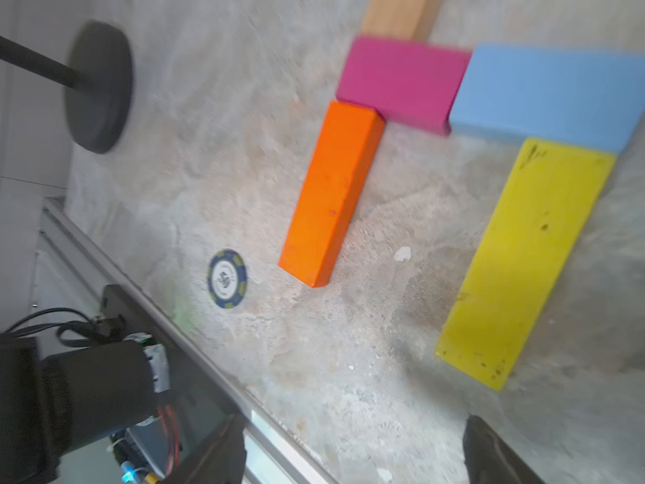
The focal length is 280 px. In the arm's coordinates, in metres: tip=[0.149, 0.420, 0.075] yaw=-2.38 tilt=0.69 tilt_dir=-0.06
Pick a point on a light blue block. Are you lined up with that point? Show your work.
Light blue block: at (548, 91)
Going straight down, the gripper lands at: (407, 375)
Gap right in the image ≈ 0.059 m
Gap up in the image ≈ 0.110 m
Image right, in the arm's axes = (cos(yaw), sin(yaw)) = (cos(-2.38), sin(-2.38)) = (-0.724, -0.690)
Image up, in the arm's axes = (-sin(yaw), cos(yaw)) = (0.690, -0.724)
Move = gap right × image right + gap up × image up = 0.059 × (-0.724, -0.690) + 0.110 × (0.690, -0.724) = (0.033, -0.120) m
New position = tip + move = (0.149, 0.420) + (0.033, -0.120) = (0.182, 0.300) m
Distance to move = √(0.033² + (-0.120)²) = 0.124 m
Lined up (within 0.02 m)? 0.124 ≥ 0.02, so no
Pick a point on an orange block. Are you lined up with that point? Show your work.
Orange block: at (331, 191)
Going straight down, the gripper lands at: (407, 375)
Gap right in the image ≈ -0.035 m
Gap up in the image ≈ 0.087 m
Image right, in the arm's axes = (cos(yaw), sin(yaw)) = (cos(-2.38), sin(-2.38)) = (-0.724, -0.690)
Image up, in the arm's axes = (-sin(yaw), cos(yaw)) = (0.690, -0.724)
Move = gap right × image right + gap up × image up = -0.035 × (-0.724, -0.690) + 0.087 × (0.690, -0.724) = (0.085, -0.039) m
New position = tip + move = (0.149, 0.420) + (0.085, -0.039) = (0.234, 0.381) m
Distance to move = √(0.085² + (-0.039)²) = 0.094 m
Lined up (within 0.02 m)? 0.094 ≥ 0.02, so no
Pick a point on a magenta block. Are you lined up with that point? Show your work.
Magenta block: at (401, 82)
Going straight down, the gripper lands at: (407, 375)
Gap right in the image ≈ 0.004 m
Gap up in the image ≈ 0.129 m
Image right, in the arm's axes = (cos(yaw), sin(yaw)) = (cos(-2.38), sin(-2.38)) = (-0.724, -0.690)
Image up, in the arm's axes = (-sin(yaw), cos(yaw)) = (0.690, -0.724)
Move = gap right × image right + gap up × image up = 0.004 × (-0.724, -0.690) + 0.129 × (0.690, -0.724) = (0.086, -0.096) m
New position = tip + move = (0.149, 0.420) + (0.086, -0.096) = (0.235, 0.324) m
Distance to move = √(0.086² + (-0.096)²) = 0.129 m
Lined up (within 0.02 m)? 0.129 ≥ 0.02, so no
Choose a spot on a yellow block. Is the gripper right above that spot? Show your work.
Yellow block: at (522, 261)
Going straight down, the gripper lands at: (407, 375)
Gap right in the image ≈ 0.051 m
Gap up in the image ≈ 0.052 m
Image right, in the arm's axes = (cos(yaw), sin(yaw)) = (cos(-2.38), sin(-2.38)) = (-0.724, -0.690)
Image up, in the arm's axes = (-sin(yaw), cos(yaw)) = (0.690, -0.724)
Move = gap right × image right + gap up × image up = 0.051 × (-0.724, -0.690) + 0.052 × (0.690, -0.724) = (-0.001, -0.073) m
New position = tip + move = (0.149, 0.420) + (-0.001, -0.073) = (0.148, 0.347) m
Distance to move = √((-0.001)² + (-0.073)²) = 0.073 m
Lined up (within 0.02 m)? 0.073 ≥ 0.02, so no
